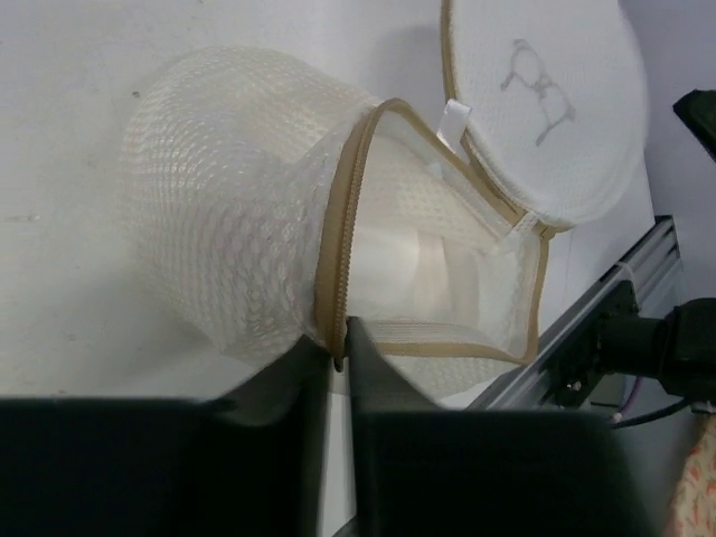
**Question:** The point at (38, 186) to the point at (107, 288), how far? (Unit: inches) Digits only.
**Answer:** 2.0

**Question:** What depth would a depth sensor at the camera report for the point at (308, 65)? (Unit: inches) Digits only.
**Answer:** 10.5

**Question:** i need the depth for the point at (301, 349)
(Unit: inches) Digits only.
**Answer:** 4.3

**Question:** hey which is further back, the point at (130, 495) or the point at (107, 288)
**Answer:** point at (107, 288)

**Question:** Can you tell how far the point at (38, 186) is from the camera? (Unit: inches) Digits only.
**Answer:** 7.4

**Question:** Which is further into the scene, the point at (571, 254) or the point at (77, 44)?
**Answer:** point at (571, 254)

**Question:** How distant is the point at (308, 65) from the point at (301, 349)? (Unit: inches) Digits only.
**Answer:** 8.5

